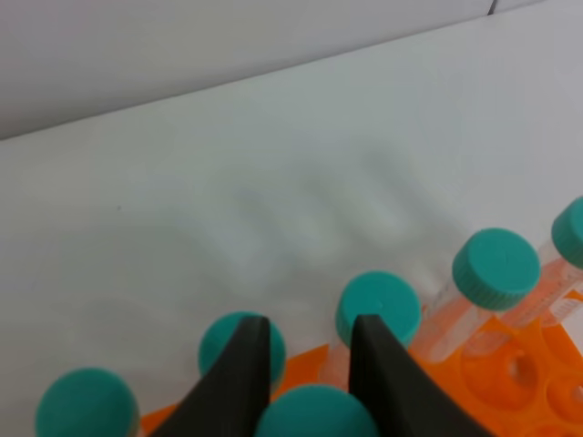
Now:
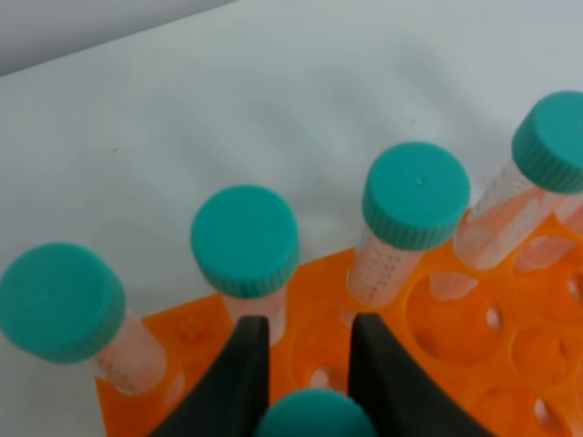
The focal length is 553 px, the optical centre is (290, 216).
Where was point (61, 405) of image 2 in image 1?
out of view
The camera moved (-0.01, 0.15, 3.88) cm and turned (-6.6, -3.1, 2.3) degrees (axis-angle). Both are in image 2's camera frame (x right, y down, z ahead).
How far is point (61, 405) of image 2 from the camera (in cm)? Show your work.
In image 1: out of view, so can't triangulate
Estimated depth ≈ 18.6 cm
